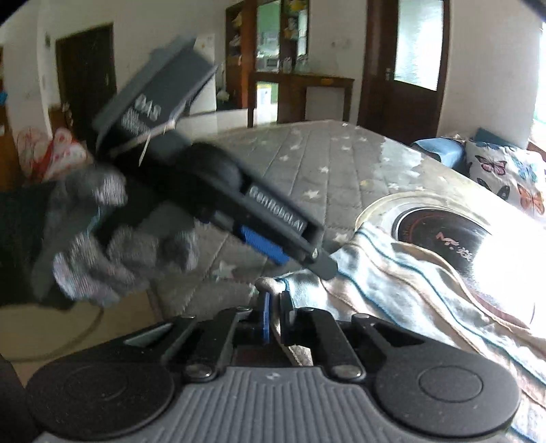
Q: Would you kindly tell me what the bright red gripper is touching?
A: The gripper is black; it's at a striped cloth.
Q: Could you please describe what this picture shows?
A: A black robotic gripper reaches down to a pale striped cloth on a grey speckled surface, with wooden furniture in the room behind.
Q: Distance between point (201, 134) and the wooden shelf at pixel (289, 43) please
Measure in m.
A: ~1.790 m
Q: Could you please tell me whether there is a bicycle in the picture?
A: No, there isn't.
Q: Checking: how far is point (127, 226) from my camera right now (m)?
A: ~0.118 m
